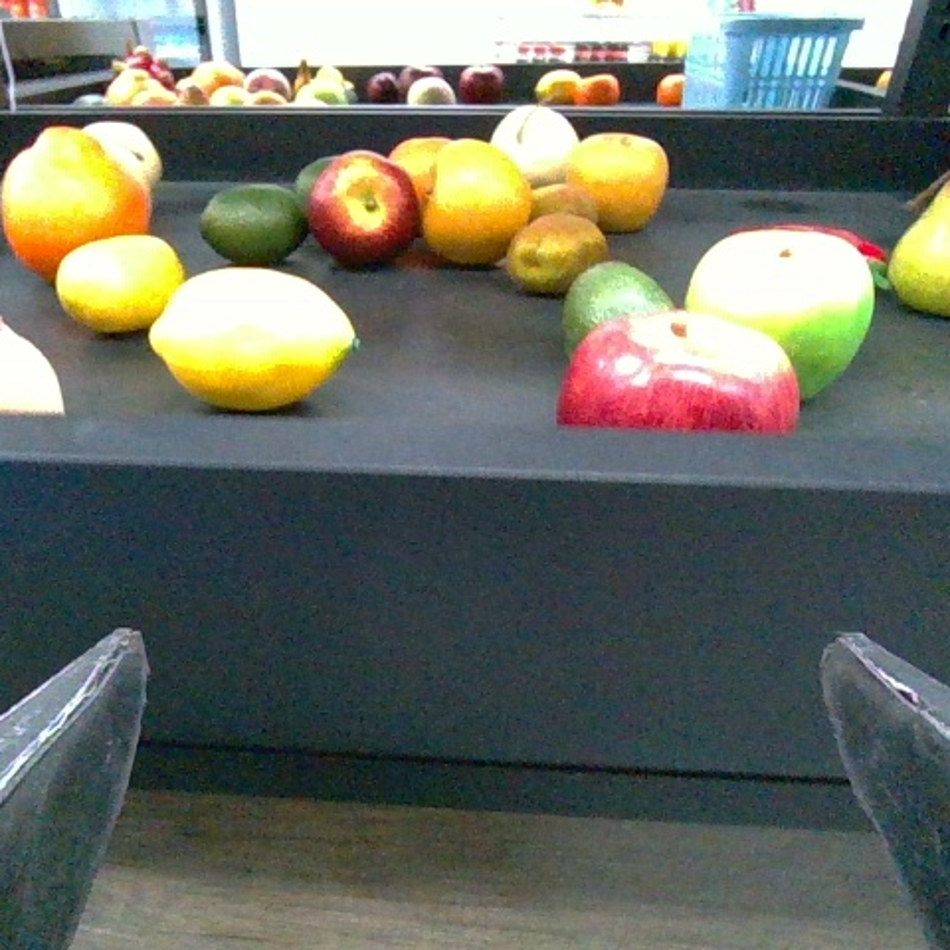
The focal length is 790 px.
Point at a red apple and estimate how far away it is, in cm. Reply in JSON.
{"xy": [677, 375], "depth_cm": 25.8}
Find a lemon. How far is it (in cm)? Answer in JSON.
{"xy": [250, 337], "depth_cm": 34.2}
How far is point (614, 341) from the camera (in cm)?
28.0
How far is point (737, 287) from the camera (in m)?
0.36
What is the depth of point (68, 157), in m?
0.52
